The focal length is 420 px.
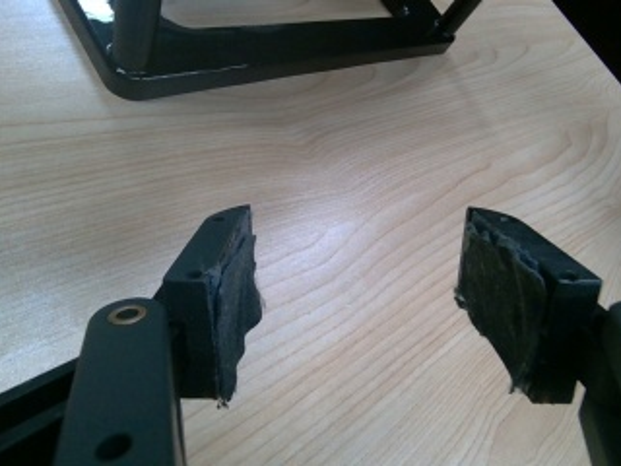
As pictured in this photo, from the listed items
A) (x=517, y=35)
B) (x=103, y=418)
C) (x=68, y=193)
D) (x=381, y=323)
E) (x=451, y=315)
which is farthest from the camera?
(x=517, y=35)

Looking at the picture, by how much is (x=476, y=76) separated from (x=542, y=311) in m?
0.319

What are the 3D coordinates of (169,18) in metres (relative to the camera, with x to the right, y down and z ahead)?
(-0.074, -0.114, 0.221)

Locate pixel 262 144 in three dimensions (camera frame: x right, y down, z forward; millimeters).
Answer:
(-24, -44, 211)

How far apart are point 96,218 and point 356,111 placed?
0.160 meters

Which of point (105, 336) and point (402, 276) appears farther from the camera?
point (402, 276)

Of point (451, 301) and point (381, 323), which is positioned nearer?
point (381, 323)

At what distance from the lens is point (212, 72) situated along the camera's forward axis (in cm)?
20.6

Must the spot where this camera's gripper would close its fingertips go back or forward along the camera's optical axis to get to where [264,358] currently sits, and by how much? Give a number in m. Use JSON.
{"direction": "forward", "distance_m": 0.051}

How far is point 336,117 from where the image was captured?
24.4 cm

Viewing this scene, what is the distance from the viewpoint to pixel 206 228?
93mm

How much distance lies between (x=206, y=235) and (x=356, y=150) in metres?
0.164

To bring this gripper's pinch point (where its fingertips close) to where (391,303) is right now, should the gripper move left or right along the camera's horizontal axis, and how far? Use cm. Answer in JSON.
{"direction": "right", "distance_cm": 2.7}

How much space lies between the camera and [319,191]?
21.3 cm

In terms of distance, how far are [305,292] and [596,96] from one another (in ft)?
1.437

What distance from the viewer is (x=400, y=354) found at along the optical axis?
0.628 ft

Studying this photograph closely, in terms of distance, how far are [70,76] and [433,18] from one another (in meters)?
0.265

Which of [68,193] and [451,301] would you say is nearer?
[68,193]

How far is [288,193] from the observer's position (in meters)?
0.204

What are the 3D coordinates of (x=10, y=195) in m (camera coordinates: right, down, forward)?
(-0.107, -0.014, 0.150)

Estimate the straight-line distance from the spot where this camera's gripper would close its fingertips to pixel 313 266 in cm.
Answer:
8.1

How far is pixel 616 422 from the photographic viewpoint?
6.2 cm

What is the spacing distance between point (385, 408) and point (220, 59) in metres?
0.182

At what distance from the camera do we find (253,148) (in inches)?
8.16

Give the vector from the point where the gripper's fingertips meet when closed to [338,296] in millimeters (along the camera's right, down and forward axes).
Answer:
(1, 22, 78)

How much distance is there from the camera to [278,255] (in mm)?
186

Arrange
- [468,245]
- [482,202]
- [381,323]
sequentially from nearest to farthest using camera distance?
[468,245] → [381,323] → [482,202]
